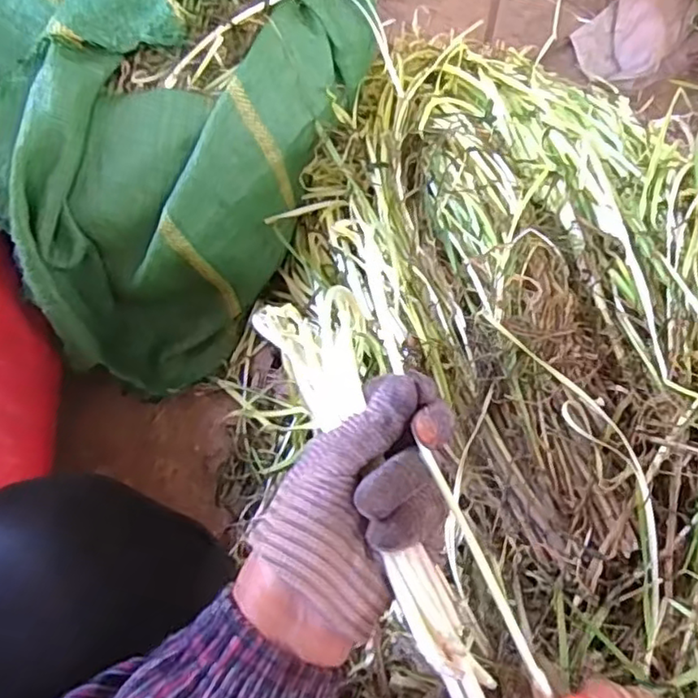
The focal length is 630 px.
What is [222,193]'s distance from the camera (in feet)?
2.152

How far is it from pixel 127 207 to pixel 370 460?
465 millimetres

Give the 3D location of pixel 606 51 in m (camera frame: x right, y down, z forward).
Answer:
(0.455, -0.524, 1.015)

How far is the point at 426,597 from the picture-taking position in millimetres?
283

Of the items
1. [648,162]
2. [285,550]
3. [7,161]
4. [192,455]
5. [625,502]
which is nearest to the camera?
[285,550]

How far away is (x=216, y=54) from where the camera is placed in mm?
632

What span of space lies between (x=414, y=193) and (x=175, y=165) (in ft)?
0.782

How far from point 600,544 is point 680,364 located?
16.0cm

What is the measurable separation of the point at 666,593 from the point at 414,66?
653 mm

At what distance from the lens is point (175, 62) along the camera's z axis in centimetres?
62.9

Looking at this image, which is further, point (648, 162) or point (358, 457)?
point (648, 162)

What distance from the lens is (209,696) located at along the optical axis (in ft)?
0.889

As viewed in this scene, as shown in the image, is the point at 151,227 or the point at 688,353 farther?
the point at 151,227

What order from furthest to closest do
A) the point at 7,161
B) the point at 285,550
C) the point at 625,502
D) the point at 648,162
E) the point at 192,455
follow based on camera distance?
the point at 192,455 → the point at 7,161 → the point at 648,162 → the point at 625,502 → the point at 285,550

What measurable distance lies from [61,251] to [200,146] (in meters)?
0.176

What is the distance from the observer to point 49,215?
63.9 cm

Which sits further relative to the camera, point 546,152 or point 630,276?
point 546,152

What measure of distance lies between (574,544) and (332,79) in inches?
20.75

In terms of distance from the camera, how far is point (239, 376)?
0.763 metres

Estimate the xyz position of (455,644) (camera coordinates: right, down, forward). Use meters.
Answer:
(0.048, 0.126, 0.277)

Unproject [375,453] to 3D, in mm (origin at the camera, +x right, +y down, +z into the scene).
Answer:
(15, 47, 295)

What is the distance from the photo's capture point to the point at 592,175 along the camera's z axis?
57.7 cm

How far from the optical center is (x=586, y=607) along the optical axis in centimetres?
49.1
